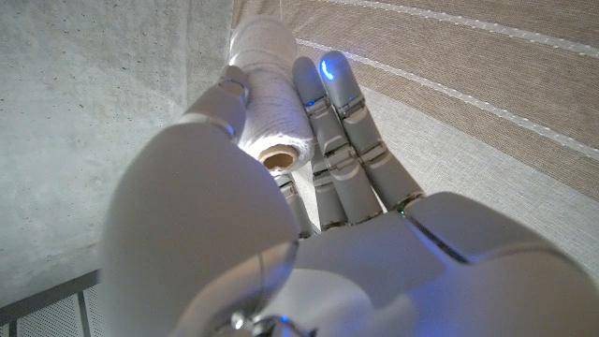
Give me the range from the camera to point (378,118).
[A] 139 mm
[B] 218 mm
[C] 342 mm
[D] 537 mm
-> D
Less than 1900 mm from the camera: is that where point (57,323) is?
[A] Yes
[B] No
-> A
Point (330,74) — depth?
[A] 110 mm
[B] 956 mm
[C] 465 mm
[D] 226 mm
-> A
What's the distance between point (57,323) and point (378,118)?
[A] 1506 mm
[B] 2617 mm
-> A
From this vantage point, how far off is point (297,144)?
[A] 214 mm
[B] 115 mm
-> B
